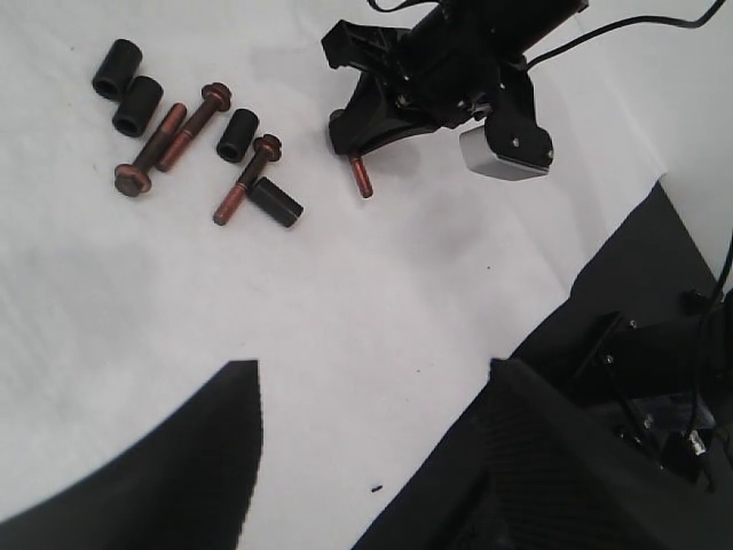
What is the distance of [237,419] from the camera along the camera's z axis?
94 millimetres

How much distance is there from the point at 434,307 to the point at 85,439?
25.2 cm

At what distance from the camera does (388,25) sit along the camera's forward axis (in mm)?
522

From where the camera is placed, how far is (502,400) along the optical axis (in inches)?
3.98

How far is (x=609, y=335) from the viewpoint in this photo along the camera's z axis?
0.553 meters

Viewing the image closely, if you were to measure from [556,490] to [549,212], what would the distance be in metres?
0.532

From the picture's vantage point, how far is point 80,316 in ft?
0.939

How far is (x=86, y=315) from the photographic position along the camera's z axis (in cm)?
28.8

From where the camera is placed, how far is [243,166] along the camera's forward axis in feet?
1.236

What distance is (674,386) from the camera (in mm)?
492

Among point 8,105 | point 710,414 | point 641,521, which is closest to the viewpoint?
point 641,521

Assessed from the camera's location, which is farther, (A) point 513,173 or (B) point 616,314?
(B) point 616,314

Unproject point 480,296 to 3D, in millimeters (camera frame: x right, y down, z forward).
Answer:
(94, 38, 469)

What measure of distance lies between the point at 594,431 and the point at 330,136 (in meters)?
0.353

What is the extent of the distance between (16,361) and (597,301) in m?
0.502

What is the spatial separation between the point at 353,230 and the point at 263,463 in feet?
1.033

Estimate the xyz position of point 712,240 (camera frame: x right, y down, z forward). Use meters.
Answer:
(0.466, -0.014, 0.770)

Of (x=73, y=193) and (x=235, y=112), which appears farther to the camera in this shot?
(x=235, y=112)

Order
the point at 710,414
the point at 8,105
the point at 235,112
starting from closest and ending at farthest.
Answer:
the point at 8,105
the point at 235,112
the point at 710,414

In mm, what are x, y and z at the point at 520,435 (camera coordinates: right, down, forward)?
(23, 28, 86)

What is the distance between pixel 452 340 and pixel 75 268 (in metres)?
0.264

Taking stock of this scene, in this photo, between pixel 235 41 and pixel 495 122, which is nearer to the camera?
pixel 495 122

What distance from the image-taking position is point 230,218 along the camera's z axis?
35.7 centimetres
